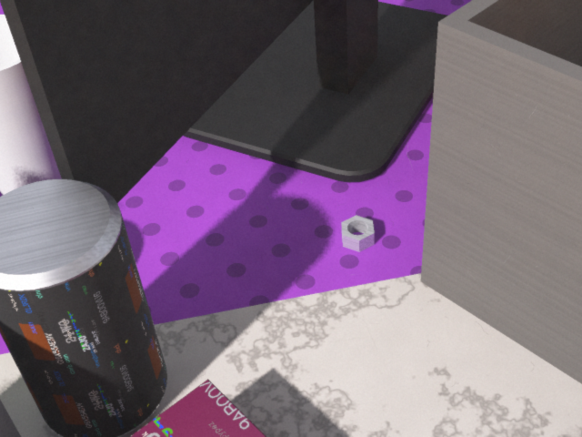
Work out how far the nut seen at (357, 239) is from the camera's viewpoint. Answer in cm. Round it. 48 cm
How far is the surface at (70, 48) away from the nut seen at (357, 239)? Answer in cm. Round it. 21 cm
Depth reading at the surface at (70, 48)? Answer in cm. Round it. 35 cm
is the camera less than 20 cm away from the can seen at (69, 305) no
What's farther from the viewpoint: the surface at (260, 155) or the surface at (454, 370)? the surface at (260, 155)
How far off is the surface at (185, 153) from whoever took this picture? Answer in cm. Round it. 57 cm
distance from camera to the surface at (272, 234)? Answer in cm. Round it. 50 cm
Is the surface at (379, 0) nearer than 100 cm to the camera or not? yes
